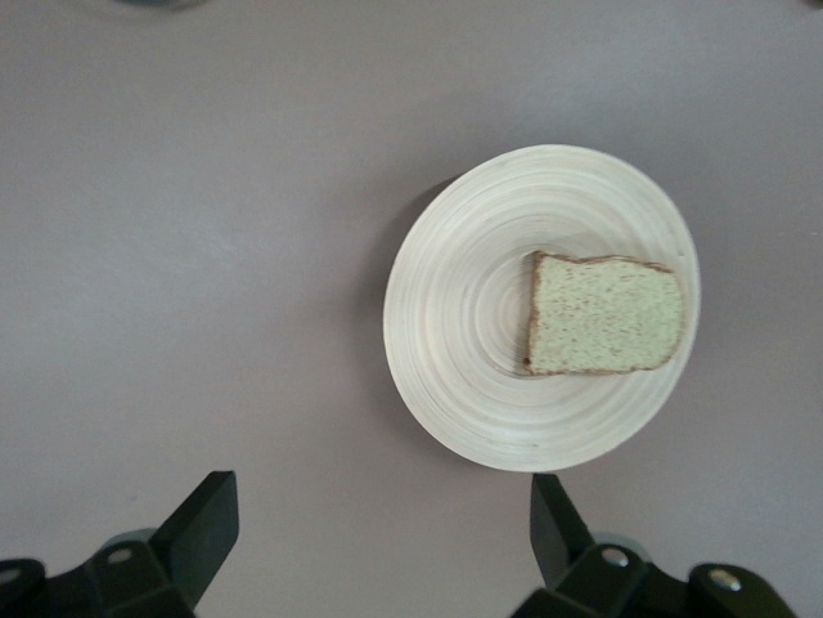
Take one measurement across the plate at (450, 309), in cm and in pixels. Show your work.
True size ≈ 30.0 cm
Edge pixels: (385, 308), (698, 308)
Size in pixels = 698 - 385 = 313 px
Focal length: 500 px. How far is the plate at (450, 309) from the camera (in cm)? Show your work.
Depth = focal length × true size / size in pixels = 500 × 30.0 / 313 = 47.9 cm
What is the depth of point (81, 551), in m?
0.47
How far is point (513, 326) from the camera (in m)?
0.49
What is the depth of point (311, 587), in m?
0.51
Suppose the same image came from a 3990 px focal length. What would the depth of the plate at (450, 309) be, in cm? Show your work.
Depth = focal length × true size / size in pixels = 3990 × 30.0 / 313 = 382.4 cm
